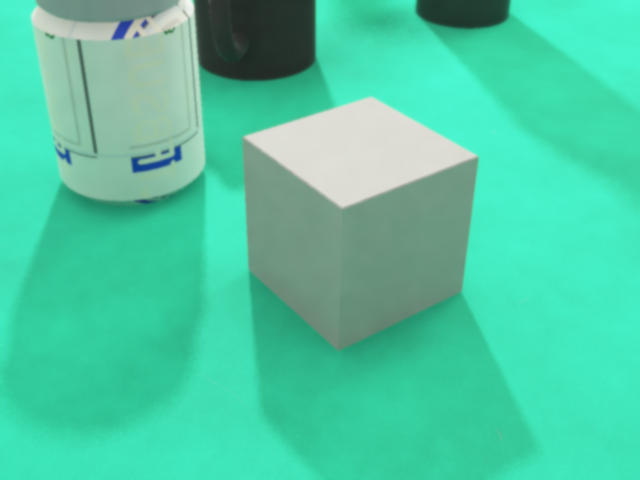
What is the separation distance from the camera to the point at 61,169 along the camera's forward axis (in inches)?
14.29

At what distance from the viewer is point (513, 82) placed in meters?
0.47

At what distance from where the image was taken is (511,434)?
0.26m

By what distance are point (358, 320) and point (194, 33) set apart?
139mm

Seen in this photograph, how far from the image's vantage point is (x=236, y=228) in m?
0.35

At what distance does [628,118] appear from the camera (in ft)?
1.43

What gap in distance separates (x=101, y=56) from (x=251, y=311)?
0.359 feet

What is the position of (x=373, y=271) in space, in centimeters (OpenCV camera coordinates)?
(1.7, 1.0, 28.0)

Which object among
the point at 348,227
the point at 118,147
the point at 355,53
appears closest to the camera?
the point at 348,227

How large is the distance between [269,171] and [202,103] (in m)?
0.17

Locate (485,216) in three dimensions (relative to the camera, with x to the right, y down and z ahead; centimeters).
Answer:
(6.8, -1.0, 35.9)

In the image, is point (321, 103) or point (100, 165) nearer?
point (100, 165)

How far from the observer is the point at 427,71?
1.581ft

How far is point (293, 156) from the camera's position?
0.929ft

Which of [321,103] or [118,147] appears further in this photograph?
[321,103]

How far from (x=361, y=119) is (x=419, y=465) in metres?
0.12

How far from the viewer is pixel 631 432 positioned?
0.853ft

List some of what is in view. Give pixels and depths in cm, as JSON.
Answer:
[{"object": "cube", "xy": [357, 217], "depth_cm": 26.3}]
